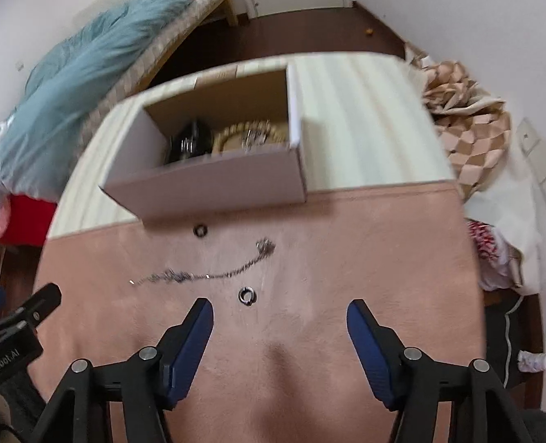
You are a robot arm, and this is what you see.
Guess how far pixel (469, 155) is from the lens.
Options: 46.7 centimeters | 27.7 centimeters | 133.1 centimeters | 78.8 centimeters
46.7 centimeters
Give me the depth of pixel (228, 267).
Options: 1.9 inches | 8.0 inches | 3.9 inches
8.0 inches
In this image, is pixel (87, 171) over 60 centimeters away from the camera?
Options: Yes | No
No
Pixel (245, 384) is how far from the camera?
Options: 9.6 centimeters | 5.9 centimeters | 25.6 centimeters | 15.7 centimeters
15.7 centimeters
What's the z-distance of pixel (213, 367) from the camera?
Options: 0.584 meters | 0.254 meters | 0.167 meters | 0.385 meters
0.167 meters
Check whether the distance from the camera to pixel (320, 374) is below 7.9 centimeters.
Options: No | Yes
No
